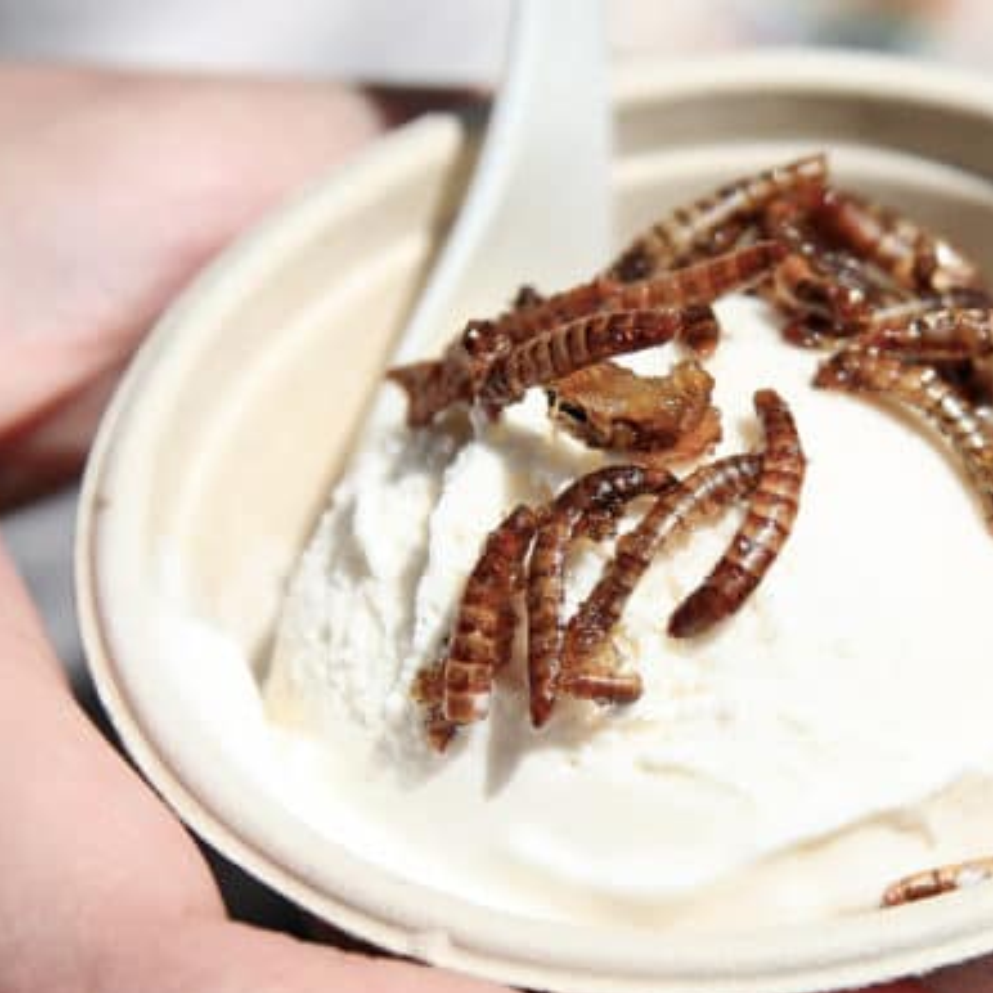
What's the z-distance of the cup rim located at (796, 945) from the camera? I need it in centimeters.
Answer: 17 centimeters.
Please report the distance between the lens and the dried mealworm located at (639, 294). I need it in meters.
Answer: 0.19 meters.
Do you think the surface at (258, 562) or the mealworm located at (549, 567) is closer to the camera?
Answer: The mealworm located at (549, 567).
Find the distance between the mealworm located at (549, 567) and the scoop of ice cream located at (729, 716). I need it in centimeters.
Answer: 2 centimeters.
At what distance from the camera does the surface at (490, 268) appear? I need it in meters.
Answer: 0.22 meters.
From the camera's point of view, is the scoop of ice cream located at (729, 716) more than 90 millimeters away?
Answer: Yes.
